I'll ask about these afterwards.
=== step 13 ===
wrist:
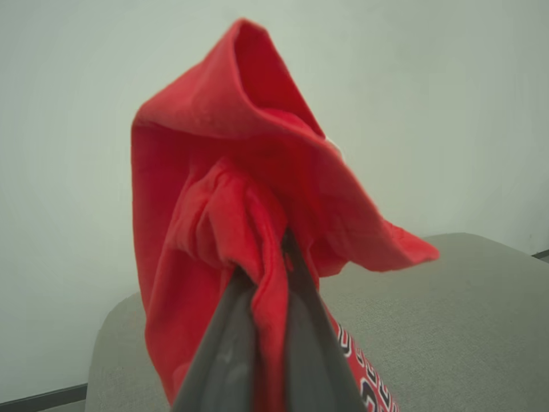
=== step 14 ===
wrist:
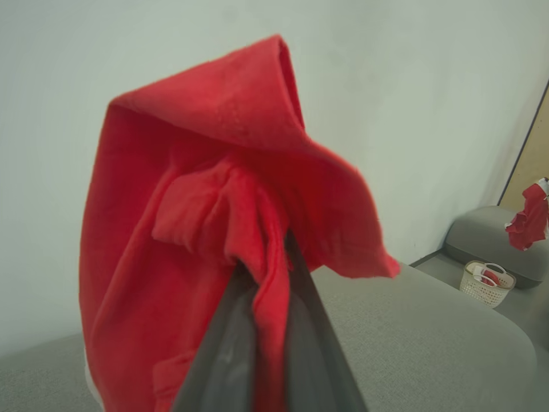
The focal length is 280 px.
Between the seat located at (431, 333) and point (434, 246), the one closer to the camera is the seat located at (431, 333).
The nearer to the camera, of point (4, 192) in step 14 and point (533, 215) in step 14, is point (4, 192) in step 14.
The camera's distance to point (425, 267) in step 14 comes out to 1.34 m.
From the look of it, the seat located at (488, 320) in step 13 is 0.45 m from the camera.
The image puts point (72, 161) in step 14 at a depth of 0.38 m.
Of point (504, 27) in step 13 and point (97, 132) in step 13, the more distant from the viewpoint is point (504, 27) in step 13.
